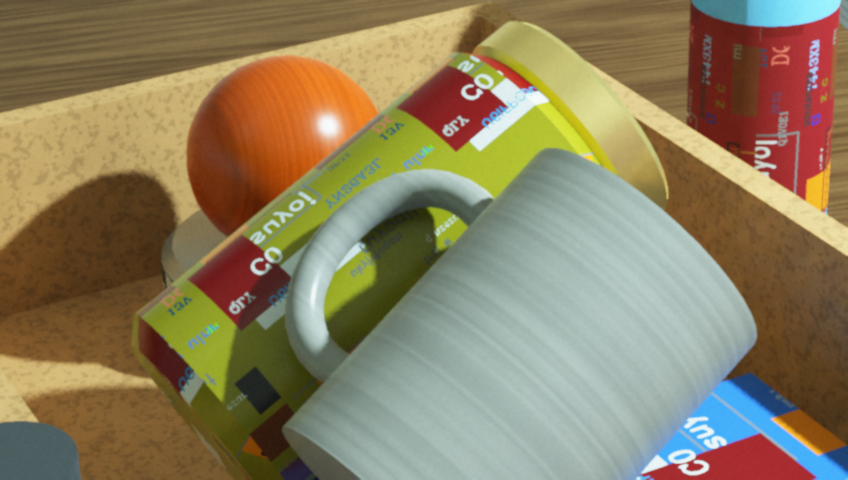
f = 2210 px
So how far away from us is the mug seen at (516, 334) in this picture? Tell me briefly. 50.6 centimetres, roughly.
I need to know if the spot at (841, 86) is closer than 200 centimetres to the camera. Return a boolean. true
Is it the spot at (427, 49) or the spot at (841, 63) that's farther from the camera? Tell me briefly. Looks like the spot at (841, 63).
Tell me which of the spot at (561, 451) and the ball seen at (268, 133) sits nearer to the lens. Tell me briefly. Going with the spot at (561, 451).
